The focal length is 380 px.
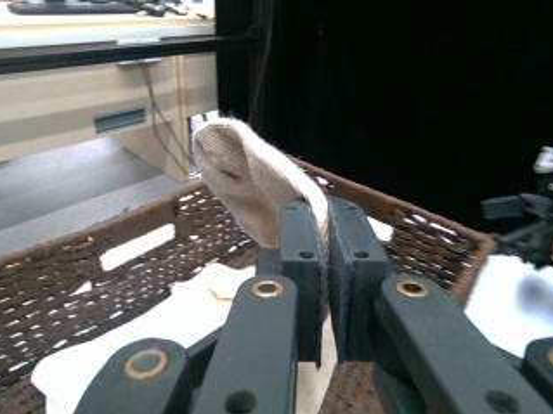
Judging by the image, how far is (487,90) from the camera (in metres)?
1.14

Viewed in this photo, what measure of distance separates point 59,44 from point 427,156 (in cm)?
126.0

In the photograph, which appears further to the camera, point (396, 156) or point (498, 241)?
point (396, 156)

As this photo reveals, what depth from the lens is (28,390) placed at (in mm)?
303

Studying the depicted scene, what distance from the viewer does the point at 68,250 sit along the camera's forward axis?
306mm

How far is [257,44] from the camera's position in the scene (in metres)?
1.49

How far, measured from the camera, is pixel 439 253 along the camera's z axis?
14.07 inches

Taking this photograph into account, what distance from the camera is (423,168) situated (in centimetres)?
138.2

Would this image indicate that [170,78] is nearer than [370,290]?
No

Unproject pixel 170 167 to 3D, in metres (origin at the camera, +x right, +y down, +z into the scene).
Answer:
(-0.537, -0.202, 1.915)

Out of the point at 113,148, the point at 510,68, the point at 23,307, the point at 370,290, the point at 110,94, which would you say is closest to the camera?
the point at 370,290

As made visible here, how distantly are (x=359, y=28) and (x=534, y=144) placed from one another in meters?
0.72

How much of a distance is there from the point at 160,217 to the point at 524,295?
0.43 metres

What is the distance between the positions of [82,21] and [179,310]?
1241mm

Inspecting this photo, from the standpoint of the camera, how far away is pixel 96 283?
0.34 m

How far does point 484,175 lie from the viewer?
1.24 meters

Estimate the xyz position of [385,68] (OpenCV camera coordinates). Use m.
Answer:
(0.396, -0.503, 1.359)

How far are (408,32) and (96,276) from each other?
128.0cm

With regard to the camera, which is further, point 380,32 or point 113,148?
point 113,148

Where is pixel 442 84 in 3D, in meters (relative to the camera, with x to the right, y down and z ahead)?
(0.549, -0.406, 1.232)

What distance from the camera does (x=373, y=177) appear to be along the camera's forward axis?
1550mm

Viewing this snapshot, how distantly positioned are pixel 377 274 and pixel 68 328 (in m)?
0.34

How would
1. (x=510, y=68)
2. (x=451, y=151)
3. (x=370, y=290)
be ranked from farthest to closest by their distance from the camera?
(x=451, y=151) → (x=510, y=68) → (x=370, y=290)
